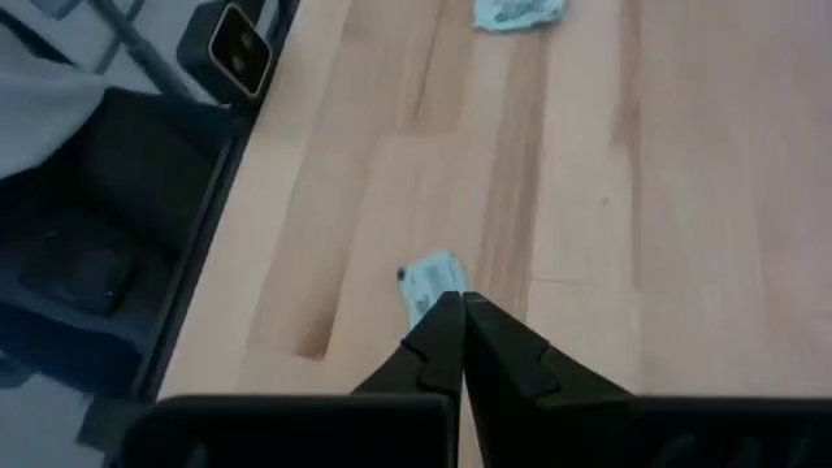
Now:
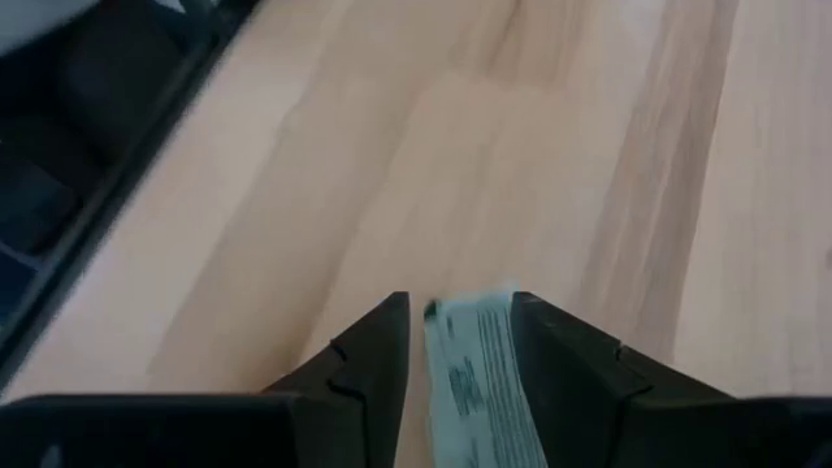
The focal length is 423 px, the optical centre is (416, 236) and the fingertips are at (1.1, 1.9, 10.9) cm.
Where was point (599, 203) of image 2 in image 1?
[485, 195]
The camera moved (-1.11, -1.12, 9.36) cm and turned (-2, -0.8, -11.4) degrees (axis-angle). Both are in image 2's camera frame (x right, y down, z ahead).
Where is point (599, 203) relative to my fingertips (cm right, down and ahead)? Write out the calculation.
In image 1: (485, 195)
Lens distortion: small
Without the rotation = (485, 195) rotated by (2, 0.8, 11.4) degrees = (500, 195)
Shift in x = 500 - 599 = -99 px
Pixels from centre = 500 - 416 = 84 px
Depth = (focal length * move right - pixels from centre * move ahead) / shift = (423 * (-1.11) - 84 * 9.36) / (-99) = (-469.53 - 786.24) / (-99) = -1255.77 / (-99) = 12.7 cm
Right of the camera = (x - centre x) * depth / focal length = (599 - 416) * 12.7 / 423 = 5.5 cm
Down from the camera = (y - centre y) * depth / focal length = (203 - 236) * 12.7 / 423 = -1.0 cm
Offset = (right, down, depth) - fingertips = (5.5, -1.0, 12.7) - (1.1, 1.9, 10.9) = (4.4, -2.9, 1.8) cm
Between the fingers? no
